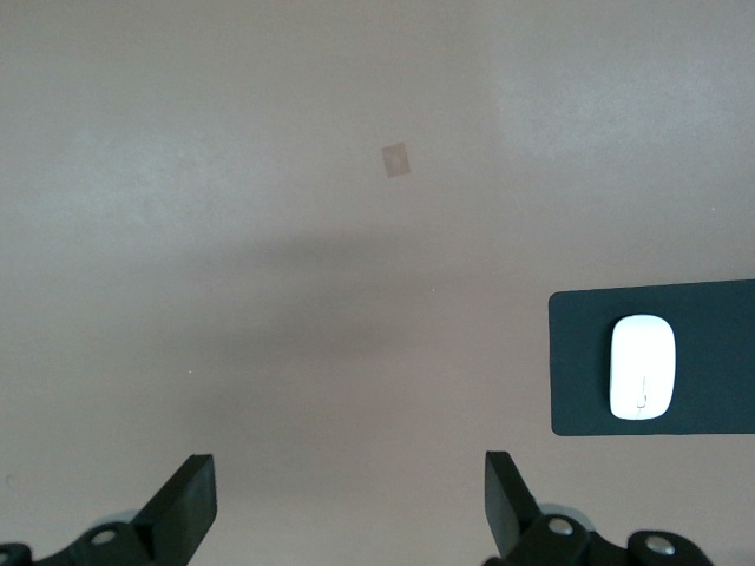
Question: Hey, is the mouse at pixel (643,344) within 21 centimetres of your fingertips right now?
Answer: no

